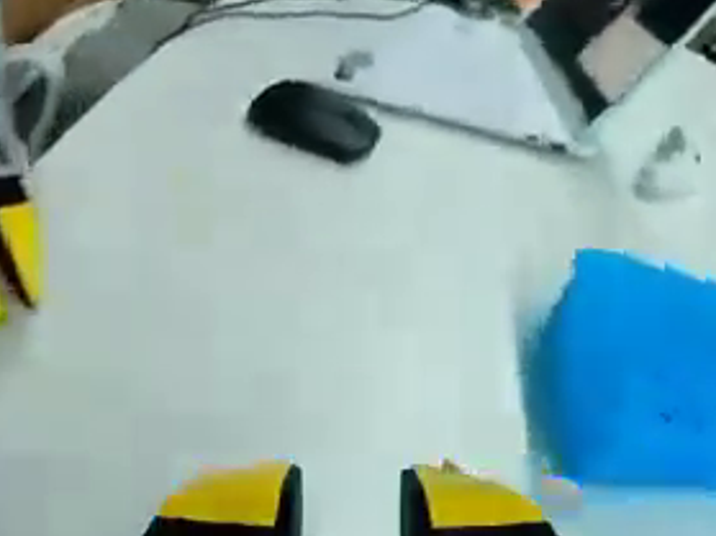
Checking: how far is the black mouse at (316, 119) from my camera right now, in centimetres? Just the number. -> 37.9
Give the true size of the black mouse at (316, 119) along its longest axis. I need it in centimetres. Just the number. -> 9.5
